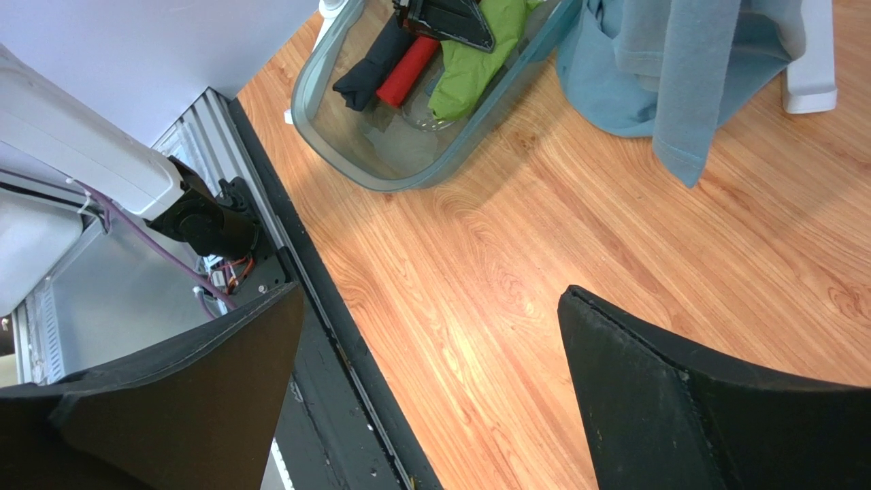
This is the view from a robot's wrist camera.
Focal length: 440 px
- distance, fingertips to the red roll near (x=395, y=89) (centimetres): 42.7
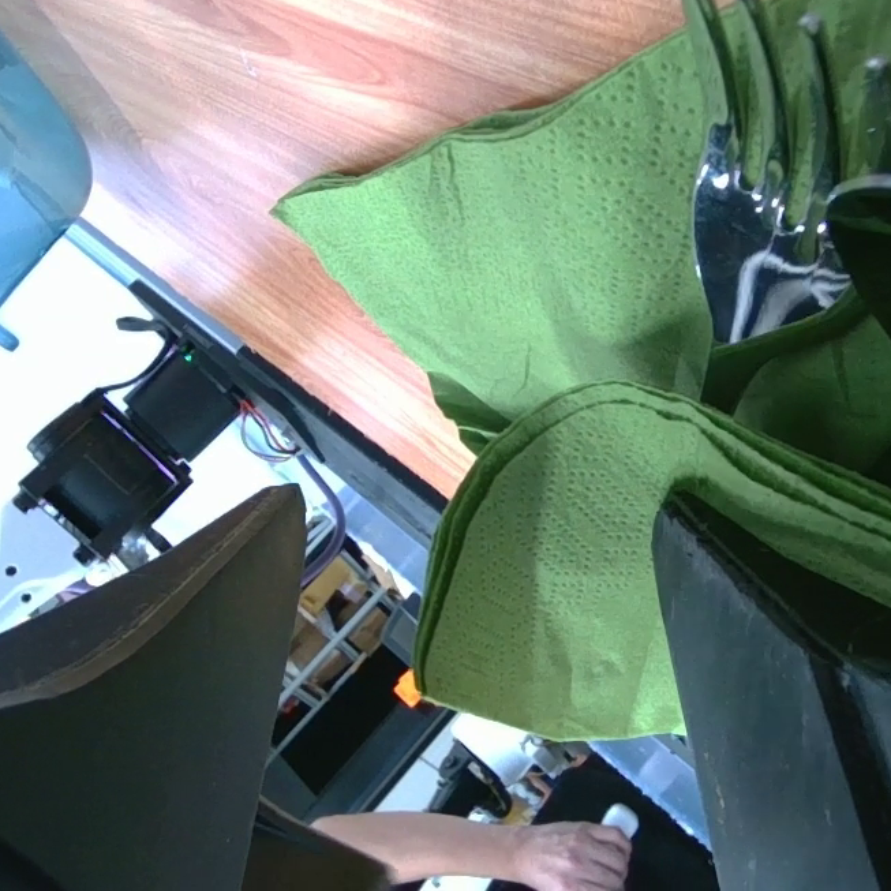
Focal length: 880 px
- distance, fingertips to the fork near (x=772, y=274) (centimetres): 6.8
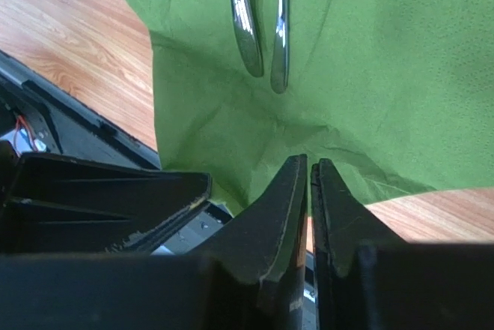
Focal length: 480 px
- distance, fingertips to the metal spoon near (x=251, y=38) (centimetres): 10.1
